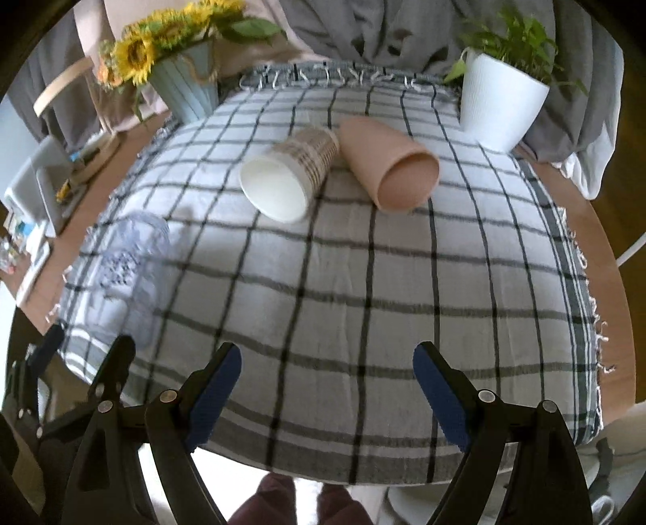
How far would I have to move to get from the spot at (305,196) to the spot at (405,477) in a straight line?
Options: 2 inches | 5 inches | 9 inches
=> 9 inches
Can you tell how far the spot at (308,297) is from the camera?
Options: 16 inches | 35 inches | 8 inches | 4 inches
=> 8 inches
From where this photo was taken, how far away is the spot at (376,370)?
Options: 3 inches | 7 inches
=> 7 inches
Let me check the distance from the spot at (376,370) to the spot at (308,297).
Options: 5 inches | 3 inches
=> 3 inches
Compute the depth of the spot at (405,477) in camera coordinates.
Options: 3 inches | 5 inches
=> 5 inches
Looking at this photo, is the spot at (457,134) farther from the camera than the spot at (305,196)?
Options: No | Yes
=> Yes
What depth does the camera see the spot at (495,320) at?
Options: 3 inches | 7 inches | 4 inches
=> 7 inches
